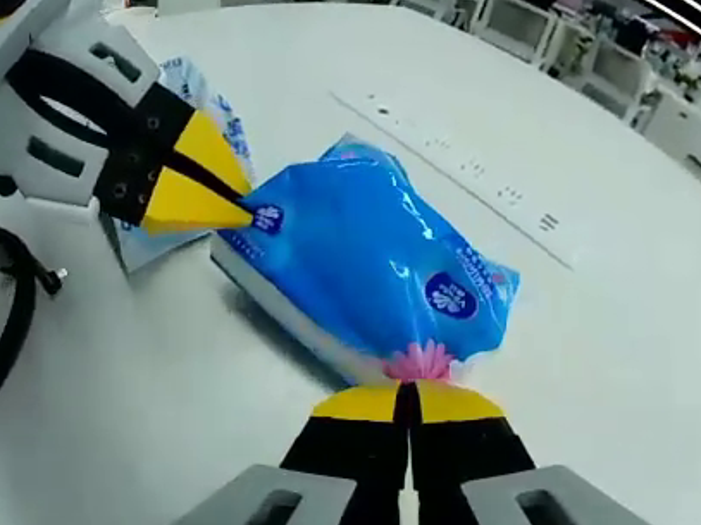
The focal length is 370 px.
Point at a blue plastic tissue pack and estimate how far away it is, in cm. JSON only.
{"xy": [369, 252], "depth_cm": 13.8}
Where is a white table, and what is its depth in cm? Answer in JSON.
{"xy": [645, 369], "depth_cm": 20.4}
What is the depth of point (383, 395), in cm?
9.5
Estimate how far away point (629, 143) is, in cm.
58.5
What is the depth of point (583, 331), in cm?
21.9
